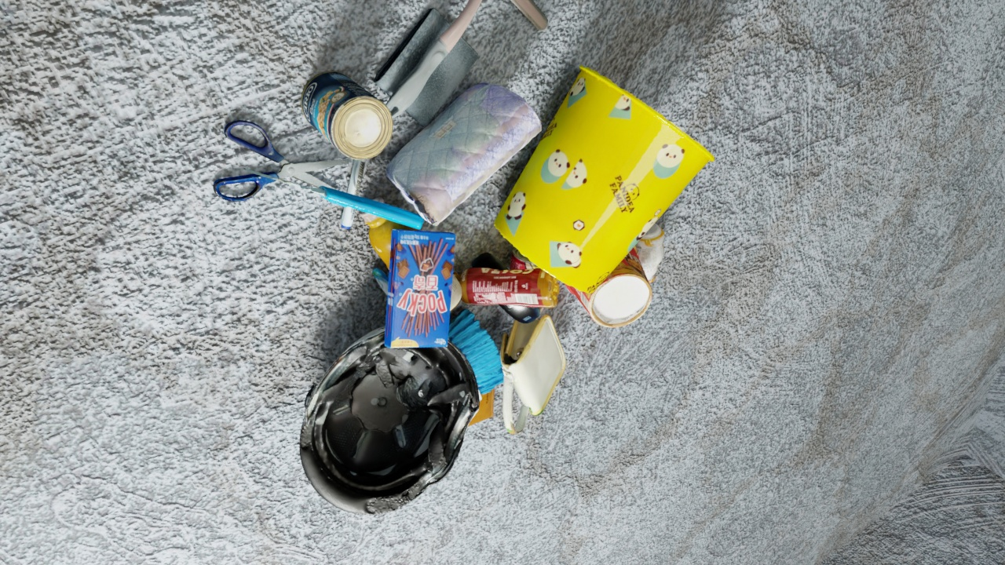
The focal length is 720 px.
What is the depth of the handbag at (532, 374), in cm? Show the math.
Edges: (515, 321), (520, 431)
Real size across the view ≈ 18.2 cm
Size in the image = √((520 - 515)² + (431 - 321)²) = 110 px
Depth = focal length × real size / size in the image = 720 × 18.2 / 110 = 119.1 cm
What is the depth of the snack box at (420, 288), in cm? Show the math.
Edges: (424, 231), (415, 347)
Real size across the view ≈ 15.6 cm
Size in the image = √((424 - 415)² + (347 - 231)²) = 116 px
Depth = focal length × real size / size in the image = 720 × 15.6 / 116 = 96.8 cm
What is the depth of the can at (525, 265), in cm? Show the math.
Edges: (519, 254), (524, 306)
Real size across the view ≈ 8.3 cm
Size in the image = √((524 - 519)² + (306 - 254)²) = 52 px
Depth = focal length × real size / size in the image = 720 × 8.3 / 52 = 114.9 cm
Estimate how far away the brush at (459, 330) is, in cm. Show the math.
Edges: (374, 267), (491, 390)
Real size across the view ≈ 26.4 cm
Size in the image = √((491 - 374)² + (390 - 267)²) = 170 px
Depth = focal length × real size / size in the image = 720 × 26.4 / 170 = 111.8 cm
